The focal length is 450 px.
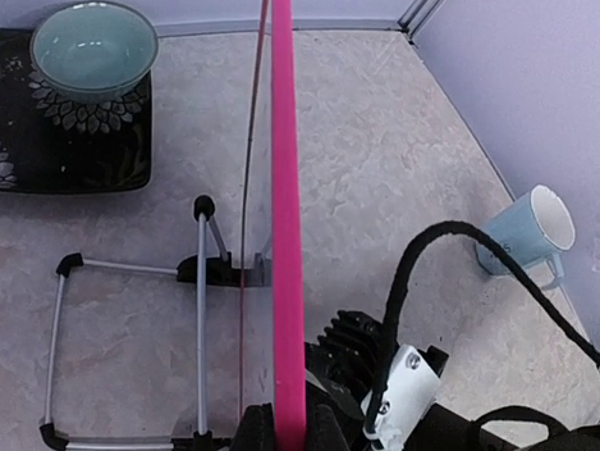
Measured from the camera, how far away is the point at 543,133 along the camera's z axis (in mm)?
642

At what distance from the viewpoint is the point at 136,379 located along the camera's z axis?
326mm

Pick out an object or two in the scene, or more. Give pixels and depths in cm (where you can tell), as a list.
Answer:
- celadon bowl [95, 45]: 38.9 cm
- pale blue mug [530, 229]: 45.9 cm
- wire stand [128, 354]

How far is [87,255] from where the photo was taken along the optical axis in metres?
0.350

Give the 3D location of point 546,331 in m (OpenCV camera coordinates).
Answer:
(0.340, 0.148, 0.550)

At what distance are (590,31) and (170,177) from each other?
0.604 meters

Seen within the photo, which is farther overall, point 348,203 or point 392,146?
point 392,146

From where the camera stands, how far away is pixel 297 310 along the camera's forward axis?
9.1 cm

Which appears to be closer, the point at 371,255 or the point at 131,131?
the point at 131,131

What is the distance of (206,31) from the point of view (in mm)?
528

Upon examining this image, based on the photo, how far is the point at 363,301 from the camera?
1.469ft

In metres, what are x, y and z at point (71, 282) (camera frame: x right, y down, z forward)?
(-0.186, 0.048, 0.335)

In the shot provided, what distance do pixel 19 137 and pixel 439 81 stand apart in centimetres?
68.8

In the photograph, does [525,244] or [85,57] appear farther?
[525,244]

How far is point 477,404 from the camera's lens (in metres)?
0.450

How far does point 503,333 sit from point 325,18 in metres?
0.524

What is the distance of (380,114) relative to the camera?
0.589 metres
